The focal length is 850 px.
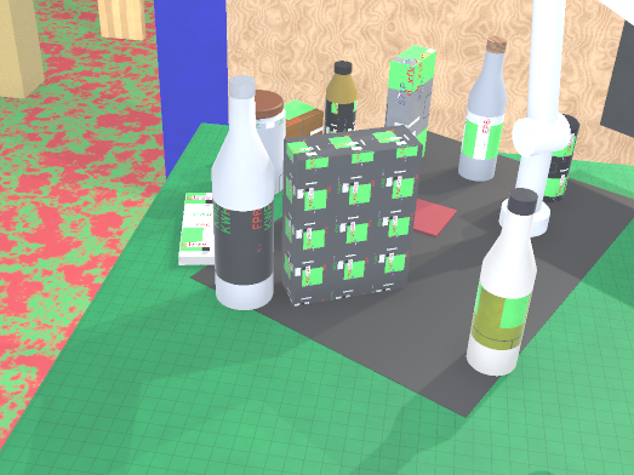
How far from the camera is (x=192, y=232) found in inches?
48.14

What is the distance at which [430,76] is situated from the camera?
1387 mm

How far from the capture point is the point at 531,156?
47.80 inches

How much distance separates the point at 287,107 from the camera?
1442 millimetres

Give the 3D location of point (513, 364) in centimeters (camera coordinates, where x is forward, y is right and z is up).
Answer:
(101.5, 23.2, -15.0)

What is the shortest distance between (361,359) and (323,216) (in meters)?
0.180

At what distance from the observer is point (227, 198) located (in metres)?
1.013

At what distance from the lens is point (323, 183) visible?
1.021 metres

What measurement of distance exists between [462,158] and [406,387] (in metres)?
0.533

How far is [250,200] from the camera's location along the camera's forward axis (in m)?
1.012

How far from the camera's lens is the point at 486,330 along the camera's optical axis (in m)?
0.985

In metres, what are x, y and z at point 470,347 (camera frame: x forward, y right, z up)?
(1.020, 0.183, -0.131)

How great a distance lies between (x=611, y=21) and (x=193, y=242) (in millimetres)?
919

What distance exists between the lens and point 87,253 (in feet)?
8.554

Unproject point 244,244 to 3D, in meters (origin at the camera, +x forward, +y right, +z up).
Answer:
(1.044, -0.089, -0.008)

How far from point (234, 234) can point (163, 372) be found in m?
0.185
